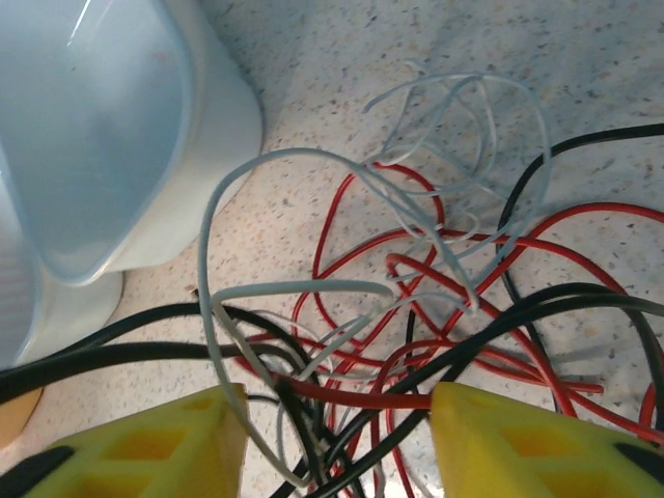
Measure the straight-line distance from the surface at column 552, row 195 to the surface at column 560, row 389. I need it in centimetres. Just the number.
7.5
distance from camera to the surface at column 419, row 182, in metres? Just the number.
0.185
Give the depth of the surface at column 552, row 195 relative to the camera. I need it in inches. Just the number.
6.2
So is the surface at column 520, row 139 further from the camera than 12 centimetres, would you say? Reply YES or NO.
YES
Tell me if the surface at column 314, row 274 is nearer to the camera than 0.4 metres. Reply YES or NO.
YES
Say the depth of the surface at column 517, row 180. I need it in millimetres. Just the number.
165
